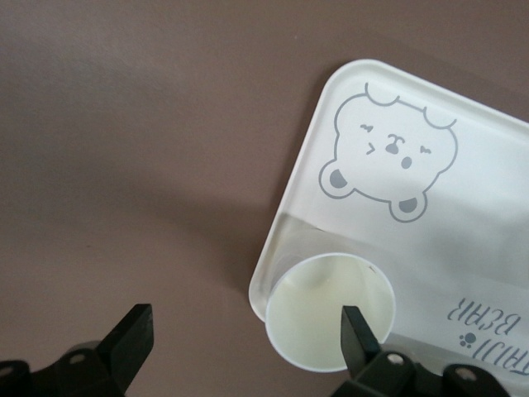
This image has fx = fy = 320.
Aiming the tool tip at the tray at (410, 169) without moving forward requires one hundred twenty-four millimetres to the right and eighty millimetres up.
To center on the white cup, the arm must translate right.
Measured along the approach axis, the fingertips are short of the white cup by ninety-eight millimetres.
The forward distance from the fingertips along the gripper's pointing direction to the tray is ninety-seven millimetres.
